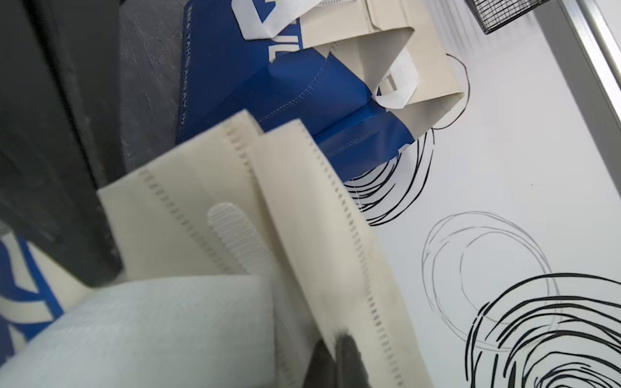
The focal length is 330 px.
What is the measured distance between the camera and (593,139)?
16.03 inches

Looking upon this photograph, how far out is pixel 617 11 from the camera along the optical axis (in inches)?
14.81

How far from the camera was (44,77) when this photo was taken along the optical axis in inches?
3.02

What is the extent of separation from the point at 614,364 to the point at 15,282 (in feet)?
1.987

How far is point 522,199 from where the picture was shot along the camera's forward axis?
18.34 inches

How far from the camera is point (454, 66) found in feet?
1.682

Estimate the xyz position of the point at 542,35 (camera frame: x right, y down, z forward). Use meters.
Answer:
(0.337, -0.215, 0.433)

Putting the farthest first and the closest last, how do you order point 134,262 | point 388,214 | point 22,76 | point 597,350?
point 388,214 → point 597,350 → point 134,262 → point 22,76

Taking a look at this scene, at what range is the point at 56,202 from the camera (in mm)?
87

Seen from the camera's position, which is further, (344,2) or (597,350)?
(597,350)

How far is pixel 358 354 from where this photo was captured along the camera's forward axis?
0.289 ft

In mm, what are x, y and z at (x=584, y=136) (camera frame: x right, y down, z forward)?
(376, -74, 413)

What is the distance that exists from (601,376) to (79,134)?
0.611 metres

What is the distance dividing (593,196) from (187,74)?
541mm

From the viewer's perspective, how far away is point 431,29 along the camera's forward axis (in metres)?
0.349

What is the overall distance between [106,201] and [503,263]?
1.771ft

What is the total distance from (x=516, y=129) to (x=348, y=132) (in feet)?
0.941

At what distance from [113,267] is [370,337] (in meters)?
0.074

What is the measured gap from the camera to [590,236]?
1.374 feet

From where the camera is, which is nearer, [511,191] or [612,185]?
[612,185]

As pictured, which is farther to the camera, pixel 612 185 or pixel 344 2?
pixel 612 185

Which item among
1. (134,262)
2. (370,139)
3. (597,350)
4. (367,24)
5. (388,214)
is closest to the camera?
(134,262)

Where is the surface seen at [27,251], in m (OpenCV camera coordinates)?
(-0.091, 0.017, 0.115)
